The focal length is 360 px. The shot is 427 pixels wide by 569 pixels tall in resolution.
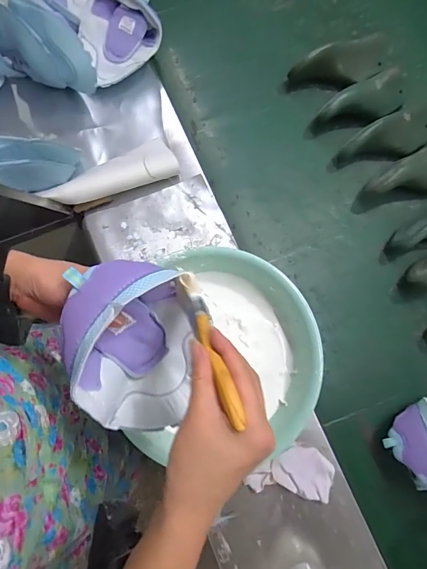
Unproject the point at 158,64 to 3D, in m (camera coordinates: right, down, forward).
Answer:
(-0.118, -0.471, 0.750)

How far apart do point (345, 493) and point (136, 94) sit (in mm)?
820

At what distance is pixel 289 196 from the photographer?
705 millimetres

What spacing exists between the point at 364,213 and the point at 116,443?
644 mm

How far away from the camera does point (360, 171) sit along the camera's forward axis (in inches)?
28.65

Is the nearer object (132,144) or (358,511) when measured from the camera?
(358,511)

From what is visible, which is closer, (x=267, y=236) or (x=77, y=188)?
(x=77, y=188)

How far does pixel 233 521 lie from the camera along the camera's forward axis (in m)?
0.581

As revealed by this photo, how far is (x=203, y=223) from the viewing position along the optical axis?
2.182 feet

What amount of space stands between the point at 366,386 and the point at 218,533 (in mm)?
347

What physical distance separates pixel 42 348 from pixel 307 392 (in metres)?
0.402

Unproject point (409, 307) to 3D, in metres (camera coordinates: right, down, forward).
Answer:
(0.363, 0.042, 0.680)

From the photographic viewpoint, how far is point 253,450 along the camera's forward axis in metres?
0.257

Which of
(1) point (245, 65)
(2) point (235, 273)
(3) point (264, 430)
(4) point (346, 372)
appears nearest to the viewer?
(3) point (264, 430)

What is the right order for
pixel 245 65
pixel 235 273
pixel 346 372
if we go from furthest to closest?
pixel 245 65 → pixel 346 372 → pixel 235 273

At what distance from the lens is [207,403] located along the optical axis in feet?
0.905

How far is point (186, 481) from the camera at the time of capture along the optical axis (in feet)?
0.835

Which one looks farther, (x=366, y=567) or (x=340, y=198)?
(x=340, y=198)

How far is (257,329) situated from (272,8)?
73.5cm

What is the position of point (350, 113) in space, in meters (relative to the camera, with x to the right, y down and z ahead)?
(0.271, -0.339, 0.710)

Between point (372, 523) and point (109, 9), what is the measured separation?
3.487 ft

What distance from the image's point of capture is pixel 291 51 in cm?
77.1

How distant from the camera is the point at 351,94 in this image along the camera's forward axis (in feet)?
2.257
